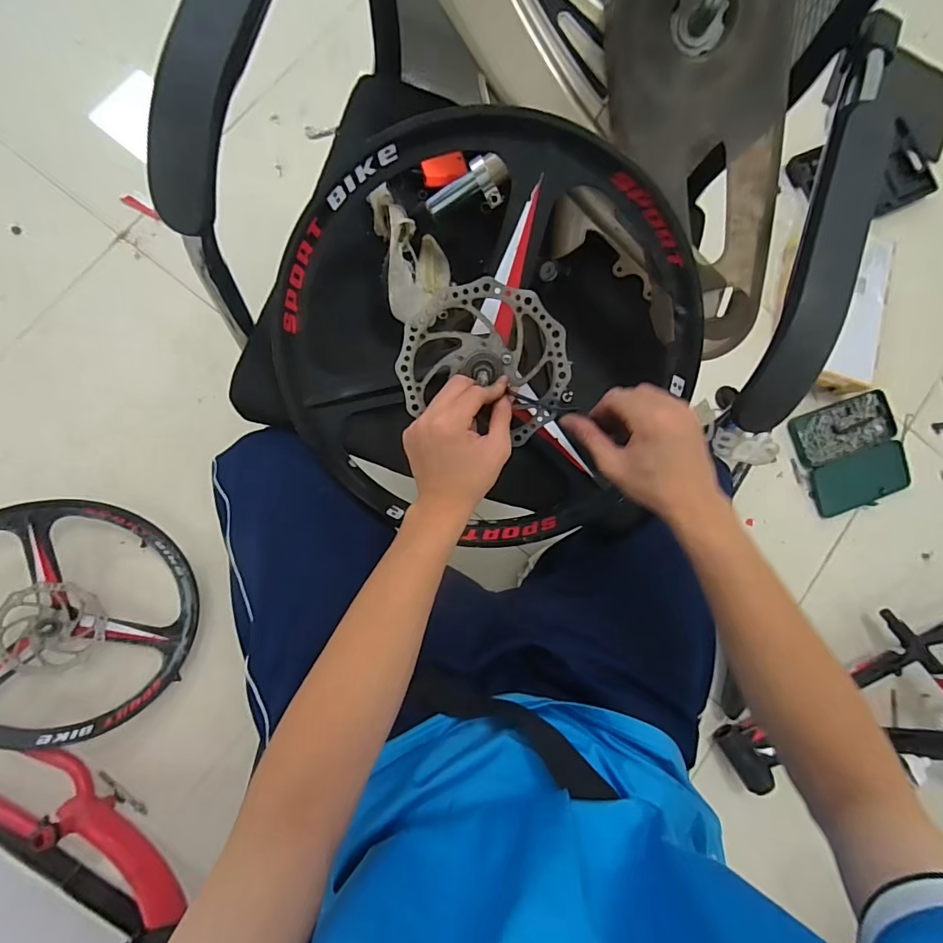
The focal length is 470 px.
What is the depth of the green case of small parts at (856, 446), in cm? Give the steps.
Edges: (834, 402), (868, 506)
True size ~ 25.4 cm
Size in the image = sqrt((868 - 834)**2 + (506 - 402)**2) = 109 px
Depth = focal length * true size / size in the image = 470 * 25.4 / 109 = 109.5 cm
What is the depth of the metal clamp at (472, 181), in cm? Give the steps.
Edges: (432, 215), (499, 157)
True size ~ 9.0 cm
Size in the image = sqrt((499 - 432)**2 + (215 - 157)**2) = 89 px
Depth = focal length * true size / size in the image = 470 * 9.0 / 89 = 47.5 cm
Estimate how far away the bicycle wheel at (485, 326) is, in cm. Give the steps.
Edges: (485, 106), (485, 548)
True size ~ 42.4 cm
Size in the image = 548 - 106 = 442 px
Depth = focal length * true size / size in the image = 470 * 42.4 / 442 = 45.1 cm
